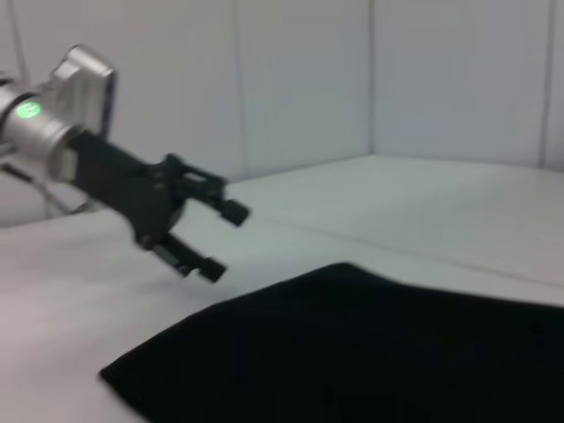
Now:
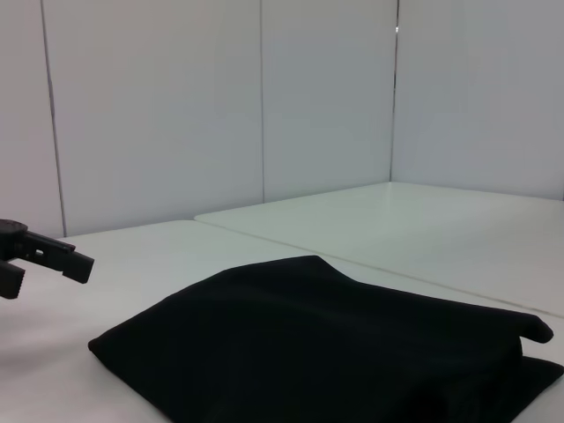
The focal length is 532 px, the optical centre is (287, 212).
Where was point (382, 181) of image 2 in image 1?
[364, 153]
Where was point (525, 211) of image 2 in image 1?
[502, 179]
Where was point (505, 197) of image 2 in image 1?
[484, 166]
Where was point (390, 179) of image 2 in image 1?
[373, 151]
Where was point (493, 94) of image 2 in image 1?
[471, 64]
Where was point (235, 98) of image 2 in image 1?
[214, 75]
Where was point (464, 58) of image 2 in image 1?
[442, 28]
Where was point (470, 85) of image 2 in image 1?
[448, 55]
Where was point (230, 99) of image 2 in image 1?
[209, 76]
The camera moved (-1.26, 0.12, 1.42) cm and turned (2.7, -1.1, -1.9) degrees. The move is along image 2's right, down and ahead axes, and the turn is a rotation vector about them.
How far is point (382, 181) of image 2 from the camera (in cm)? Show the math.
Same point in image 1: (364, 153)
Lens distortion: small
Corrected for the turn = (364, 153) rotated by (-2.7, 1.1, 1.9) degrees = (376, 181)
Parallax in x = 376 − 382 = -6 px, too small to triangulate
Depth by eye ≈ 130.7 cm
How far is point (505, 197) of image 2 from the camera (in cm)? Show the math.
Same point in image 1: (484, 166)
Lens distortion: small
Corrected for the turn = (484, 166) rotated by (-2.7, 1.1, 1.9) degrees = (496, 198)
Parallax in x = 496 − 505 = -9 px, too small to triangulate
Depth by eye ≈ 109.3 cm
